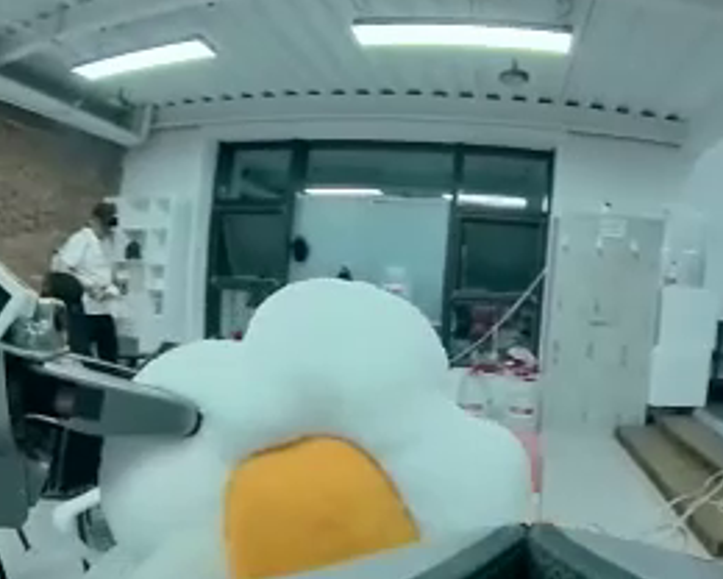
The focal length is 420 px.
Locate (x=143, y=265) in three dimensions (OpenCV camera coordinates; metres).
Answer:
(-2.180, -0.248, 4.385)

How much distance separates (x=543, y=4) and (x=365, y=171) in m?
2.436

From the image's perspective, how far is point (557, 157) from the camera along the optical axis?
343.5 centimetres

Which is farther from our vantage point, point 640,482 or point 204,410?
point 640,482

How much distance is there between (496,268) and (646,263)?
1.418 meters

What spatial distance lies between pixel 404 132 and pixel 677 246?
269.0cm

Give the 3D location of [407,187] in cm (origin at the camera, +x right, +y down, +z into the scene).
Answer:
(41.2, -98.8, 414.2)

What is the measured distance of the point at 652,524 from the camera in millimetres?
1539

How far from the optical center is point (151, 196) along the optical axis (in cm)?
442.1

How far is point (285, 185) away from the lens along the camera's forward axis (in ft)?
14.832

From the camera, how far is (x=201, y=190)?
4.519m

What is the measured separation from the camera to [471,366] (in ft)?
11.821

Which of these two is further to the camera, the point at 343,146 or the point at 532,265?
the point at 343,146

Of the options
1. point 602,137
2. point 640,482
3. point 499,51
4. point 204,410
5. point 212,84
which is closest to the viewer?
point 204,410

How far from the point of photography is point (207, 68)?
363.9 centimetres

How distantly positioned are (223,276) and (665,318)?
430.5 centimetres

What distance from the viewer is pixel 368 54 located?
3162 mm
